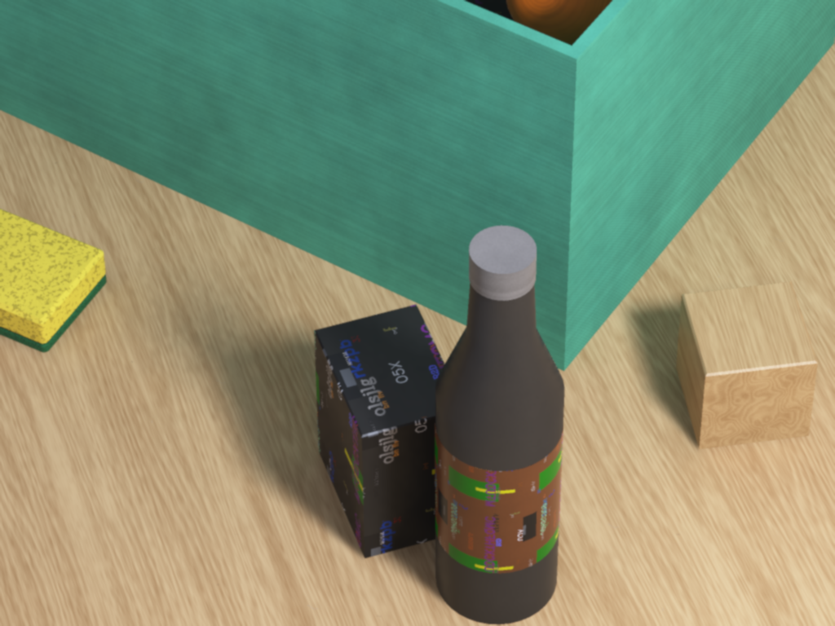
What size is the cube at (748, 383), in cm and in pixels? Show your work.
Physical size ~ 7.9 cm
Endpoints: (737, 288), (756, 442)
Size in pixels = sqrt((756 - 737)**2 + (442 - 288)**2) = 155 px
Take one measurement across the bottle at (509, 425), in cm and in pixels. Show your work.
Physical size ~ 5.9 cm
Endpoints: (435, 425), (563, 425)
Size in pixels = 563 - 435 = 128 px
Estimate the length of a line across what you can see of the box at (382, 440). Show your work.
Physical size ~ 11.9 cm
Endpoints: (377, 314), (387, 551)
Size in pixels = sqrt((387 - 377)**2 + (551 - 314)**2) = 237 px
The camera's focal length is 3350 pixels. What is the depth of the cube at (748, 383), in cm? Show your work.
Depth = focal length * physical size / size in pixels = 3350 * 7.9 / 155 = 170.7 cm
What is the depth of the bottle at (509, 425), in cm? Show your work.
Depth = focal length * physical size / size in pixels = 3350 * 5.9 / 128 = 154.4 cm
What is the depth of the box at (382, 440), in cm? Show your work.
Depth = focal length * physical size / size in pixels = 3350 * 11.9 / 237 = 168.2 cm
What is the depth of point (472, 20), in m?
1.607
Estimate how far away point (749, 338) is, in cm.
168.1
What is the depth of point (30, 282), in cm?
175.5
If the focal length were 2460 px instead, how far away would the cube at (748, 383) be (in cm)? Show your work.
Depth = focal length * physical size / size in pixels = 2460 * 7.9 / 155 = 125.4 cm
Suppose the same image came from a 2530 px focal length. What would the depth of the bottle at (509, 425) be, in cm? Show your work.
Depth = focal length * physical size / size in pixels = 2530 * 5.9 / 128 = 116.6 cm
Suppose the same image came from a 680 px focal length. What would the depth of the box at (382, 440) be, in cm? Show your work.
Depth = focal length * physical size / size in pixels = 680 * 11.9 / 237 = 34.1 cm
